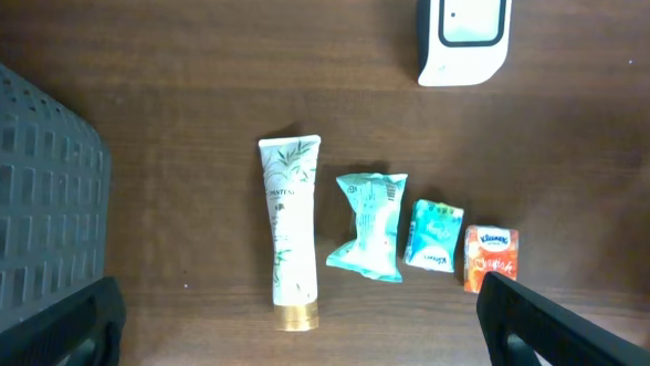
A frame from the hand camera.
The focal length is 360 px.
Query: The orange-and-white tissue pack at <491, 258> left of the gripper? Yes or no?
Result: no
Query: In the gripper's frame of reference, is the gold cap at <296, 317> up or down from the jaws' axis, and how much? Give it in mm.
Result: down 236mm
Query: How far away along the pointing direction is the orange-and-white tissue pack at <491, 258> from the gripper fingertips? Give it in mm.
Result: 250mm
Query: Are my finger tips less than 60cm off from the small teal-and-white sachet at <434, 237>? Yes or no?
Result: yes
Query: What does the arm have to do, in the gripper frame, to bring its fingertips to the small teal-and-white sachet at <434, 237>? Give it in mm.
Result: right 146mm, down 173mm, forward 255mm
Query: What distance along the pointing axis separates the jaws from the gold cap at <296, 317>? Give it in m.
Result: 0.199m
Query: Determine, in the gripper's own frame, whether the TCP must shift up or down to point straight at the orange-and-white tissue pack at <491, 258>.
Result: down
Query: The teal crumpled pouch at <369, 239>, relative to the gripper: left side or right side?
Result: right
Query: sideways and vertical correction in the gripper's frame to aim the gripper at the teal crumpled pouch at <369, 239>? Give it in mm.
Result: right 70mm, down 165mm
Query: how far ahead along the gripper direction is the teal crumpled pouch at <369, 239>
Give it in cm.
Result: 24.0cm
